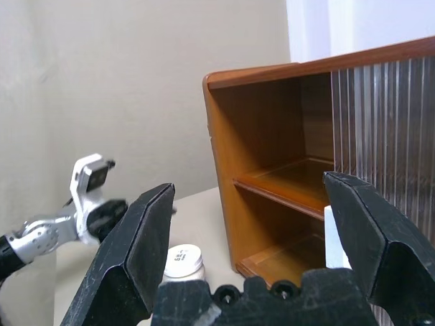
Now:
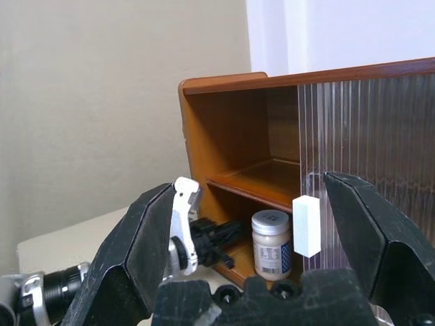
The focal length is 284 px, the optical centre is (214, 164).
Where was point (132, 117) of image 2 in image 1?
[168, 116]
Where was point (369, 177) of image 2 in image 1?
[421, 179]
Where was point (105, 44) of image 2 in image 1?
[141, 44]
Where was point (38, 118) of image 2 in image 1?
[80, 119]
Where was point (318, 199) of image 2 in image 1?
hidden
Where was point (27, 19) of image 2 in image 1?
[70, 25]
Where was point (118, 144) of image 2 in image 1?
[155, 143]
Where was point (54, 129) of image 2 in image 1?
[95, 129]
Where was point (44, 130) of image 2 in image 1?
[86, 130]
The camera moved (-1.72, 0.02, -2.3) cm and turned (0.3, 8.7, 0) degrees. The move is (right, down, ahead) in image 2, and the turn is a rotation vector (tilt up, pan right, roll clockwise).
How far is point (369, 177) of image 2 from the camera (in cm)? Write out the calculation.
Match in image 1: (421, 179)
Lens distortion: small
Corrected for the turn = (421, 179) rotated by (-0.3, -8.7, 0) degrees = (361, 179)
Shift in x = 361 − 369 = -8 px, too small to triangulate
Depth ≈ 23.0 cm
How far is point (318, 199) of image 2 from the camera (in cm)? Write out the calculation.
Match in image 1: hidden, so can't triangulate
Depth ≈ 25.5 cm
